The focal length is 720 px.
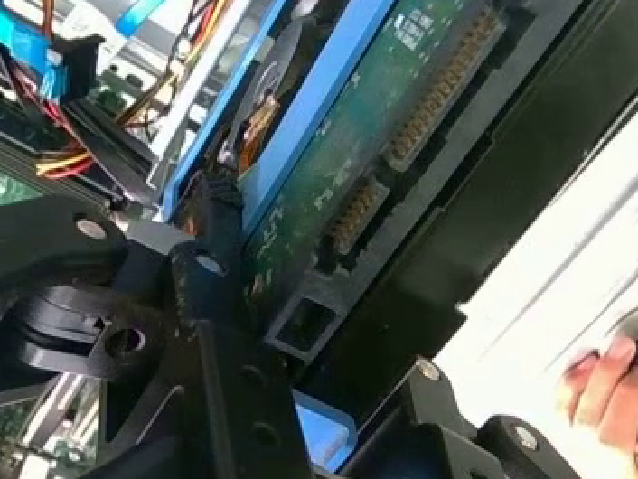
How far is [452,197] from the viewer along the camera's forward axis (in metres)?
0.11

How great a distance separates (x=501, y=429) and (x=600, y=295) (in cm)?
34.8

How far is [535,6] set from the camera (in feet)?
0.34

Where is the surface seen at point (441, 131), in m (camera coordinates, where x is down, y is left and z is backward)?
(-0.016, -0.018, -0.110)

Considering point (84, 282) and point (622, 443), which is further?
point (622, 443)

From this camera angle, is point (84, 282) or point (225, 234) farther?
point (225, 234)

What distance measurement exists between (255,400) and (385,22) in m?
0.07

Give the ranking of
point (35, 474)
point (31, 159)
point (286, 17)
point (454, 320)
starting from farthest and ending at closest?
point (35, 474), point (31, 159), point (286, 17), point (454, 320)

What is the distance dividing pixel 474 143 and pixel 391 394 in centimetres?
4.2

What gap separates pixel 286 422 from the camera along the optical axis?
0.276 feet

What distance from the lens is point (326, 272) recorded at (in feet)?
0.38

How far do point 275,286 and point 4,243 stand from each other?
4.7 centimetres

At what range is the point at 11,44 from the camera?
0.18 m

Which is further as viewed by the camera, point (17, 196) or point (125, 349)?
point (17, 196)

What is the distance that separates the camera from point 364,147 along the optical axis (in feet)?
0.38

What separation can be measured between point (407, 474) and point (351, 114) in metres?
0.06

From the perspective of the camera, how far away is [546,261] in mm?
428

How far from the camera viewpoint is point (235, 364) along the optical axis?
0.09 m

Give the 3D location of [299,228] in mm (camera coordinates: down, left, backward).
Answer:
(-2, 4, -124)

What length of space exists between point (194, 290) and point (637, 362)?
15.08 inches

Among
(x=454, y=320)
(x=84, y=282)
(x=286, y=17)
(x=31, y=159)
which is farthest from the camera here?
(x=31, y=159)

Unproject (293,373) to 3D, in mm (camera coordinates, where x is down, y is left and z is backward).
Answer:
(23, 5, -124)

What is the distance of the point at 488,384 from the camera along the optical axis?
1.527ft
